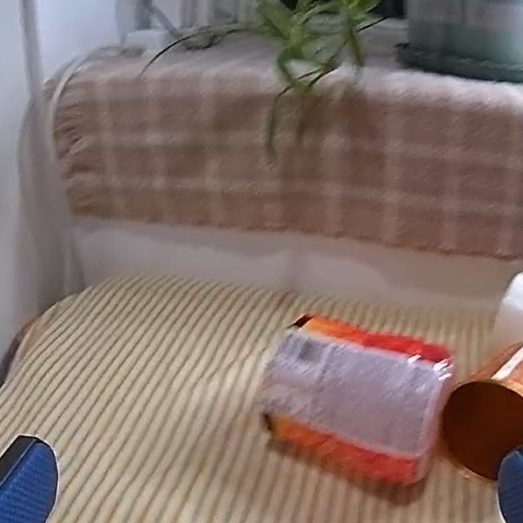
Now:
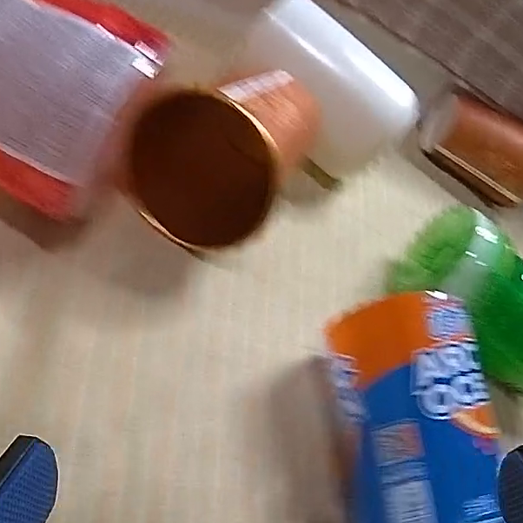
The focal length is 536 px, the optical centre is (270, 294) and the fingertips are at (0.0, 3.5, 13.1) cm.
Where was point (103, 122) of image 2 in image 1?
[429, 417]
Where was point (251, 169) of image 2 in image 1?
out of view
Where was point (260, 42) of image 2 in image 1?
[504, 321]
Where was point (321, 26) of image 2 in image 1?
out of view
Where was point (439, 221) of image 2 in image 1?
out of view
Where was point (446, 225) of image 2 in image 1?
out of view
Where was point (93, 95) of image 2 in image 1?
[418, 402]
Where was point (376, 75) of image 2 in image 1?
out of view
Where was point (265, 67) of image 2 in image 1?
[514, 342]
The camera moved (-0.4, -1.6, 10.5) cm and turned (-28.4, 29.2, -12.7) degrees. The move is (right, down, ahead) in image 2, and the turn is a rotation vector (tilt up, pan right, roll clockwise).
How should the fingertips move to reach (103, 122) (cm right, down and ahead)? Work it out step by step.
Match in image 1: (429, 417)
Lens distortion: too large to triangulate
Depth by eye ≈ 15.9 cm
Right of the camera ≈ -5.3 cm
Down from the camera ≈ -5.5 cm
Offset = (right, down, depth) − fingertips = (-5.3, -5.5, 15.9) − (0.0, 3.5, 13.1) = (-5.3, -9.0, 2.8) cm
Between the fingers? no
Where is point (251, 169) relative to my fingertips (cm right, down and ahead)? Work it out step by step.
Match in image 1: out of view, so can't triangulate
Depth by eye ≈ 23.7 cm
Right of the camera = (x − centre x) × depth / focal length = (251 − 270) × 23.7 / 536 = -0.8 cm
Down from the camera = (y − centre y) × depth / focal length = (169 − 294) × 23.7 / 536 = -5.5 cm
Offset = (right, down, depth) − fingertips = (-0.8, -5.5, 23.7) − (0.0, 3.5, 13.1) = (-0.8, -9.0, 10.6) cm
Between the fingers? no
